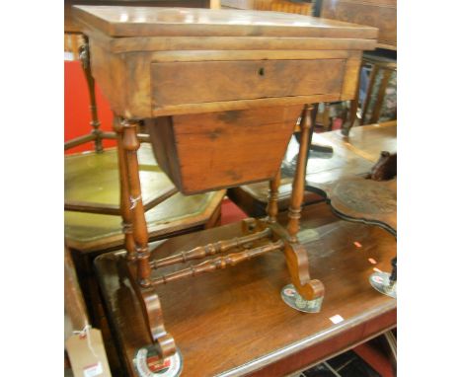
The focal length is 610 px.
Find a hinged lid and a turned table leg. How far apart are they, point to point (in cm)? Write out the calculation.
Hinged lid: pixel (212, 24), depth ~ 111.5 cm
Turned table leg: pixel (294, 220), depth ~ 154.4 cm
Difference across the image ~ 42.9 cm
Depth difference = 154.4 - 111.5 = 42.9 cm
Total distance = sqrt(difference across the image**2 + depth difference**2) = sqrt(42.9**2 + 42.9**2) = 60.7 cm
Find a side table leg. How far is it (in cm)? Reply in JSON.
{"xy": [142, 245], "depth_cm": 134.1}
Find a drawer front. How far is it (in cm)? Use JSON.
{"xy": [242, 79], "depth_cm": 117.5}
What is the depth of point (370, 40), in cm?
128.5
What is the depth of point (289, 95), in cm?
124.0
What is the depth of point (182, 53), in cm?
110.7
